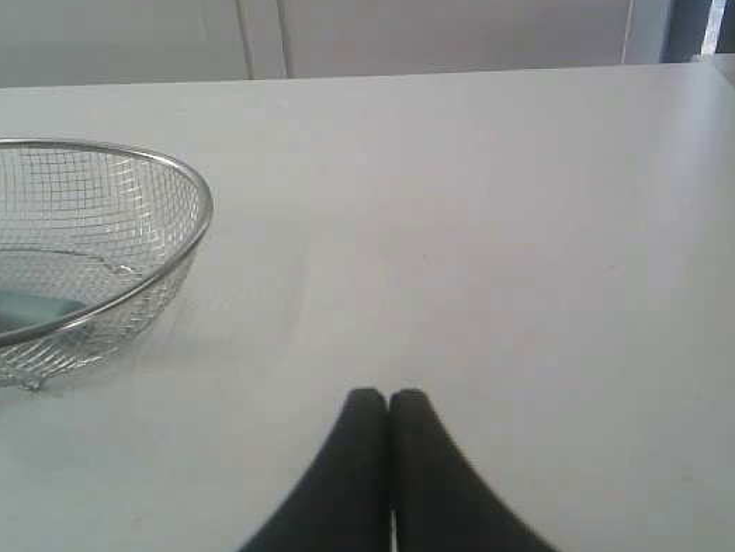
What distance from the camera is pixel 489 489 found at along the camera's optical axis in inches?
11.57

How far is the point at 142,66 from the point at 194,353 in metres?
0.790

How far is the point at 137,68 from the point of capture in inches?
41.22

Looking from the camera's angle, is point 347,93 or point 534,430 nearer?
point 534,430

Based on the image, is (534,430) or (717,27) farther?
(717,27)

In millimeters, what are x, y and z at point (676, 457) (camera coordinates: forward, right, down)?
(307, 136, 80)

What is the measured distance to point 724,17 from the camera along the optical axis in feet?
3.028

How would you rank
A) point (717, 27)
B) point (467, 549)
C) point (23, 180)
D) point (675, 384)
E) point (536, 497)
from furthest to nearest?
1. point (717, 27)
2. point (23, 180)
3. point (675, 384)
4. point (536, 497)
5. point (467, 549)

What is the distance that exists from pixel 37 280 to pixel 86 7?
0.703 meters

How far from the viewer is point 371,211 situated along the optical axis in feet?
1.630

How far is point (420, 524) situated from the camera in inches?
3.11

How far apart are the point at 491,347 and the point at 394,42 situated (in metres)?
0.745

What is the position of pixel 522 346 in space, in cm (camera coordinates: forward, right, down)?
(37.1, 8.3, 3.8)

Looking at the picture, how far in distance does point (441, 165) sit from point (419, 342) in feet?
0.702

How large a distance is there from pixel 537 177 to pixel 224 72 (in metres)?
0.669

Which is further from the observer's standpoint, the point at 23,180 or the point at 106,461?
the point at 23,180

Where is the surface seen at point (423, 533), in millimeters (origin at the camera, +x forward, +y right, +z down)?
(77, 6, 28)

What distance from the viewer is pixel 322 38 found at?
1.013 m

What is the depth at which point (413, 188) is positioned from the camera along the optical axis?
0.520 m

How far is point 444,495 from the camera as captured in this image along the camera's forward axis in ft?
0.275

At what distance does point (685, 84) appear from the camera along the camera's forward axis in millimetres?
658

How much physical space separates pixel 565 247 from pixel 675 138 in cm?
19.7

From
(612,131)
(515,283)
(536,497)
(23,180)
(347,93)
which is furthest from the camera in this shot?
(347,93)
